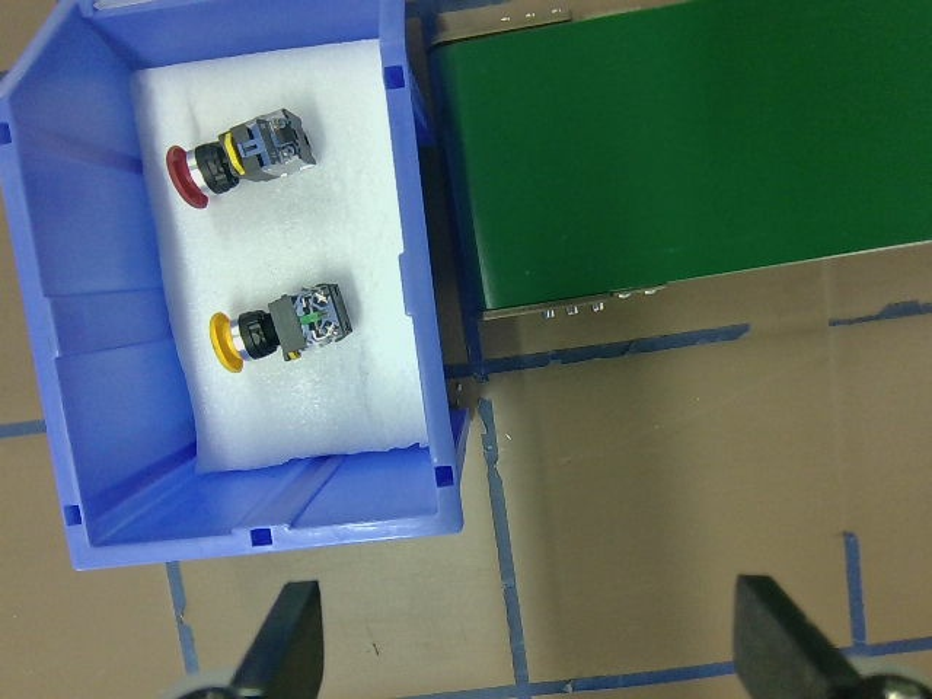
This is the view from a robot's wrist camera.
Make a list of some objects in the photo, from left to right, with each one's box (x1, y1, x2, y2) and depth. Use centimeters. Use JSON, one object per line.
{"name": "blue plastic bin", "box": [0, 0, 467, 568], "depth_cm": 38.3}
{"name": "white foam sheet", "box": [134, 41, 427, 470], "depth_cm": 42.9}
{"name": "green conveyor belt", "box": [434, 0, 932, 310], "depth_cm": 37.4}

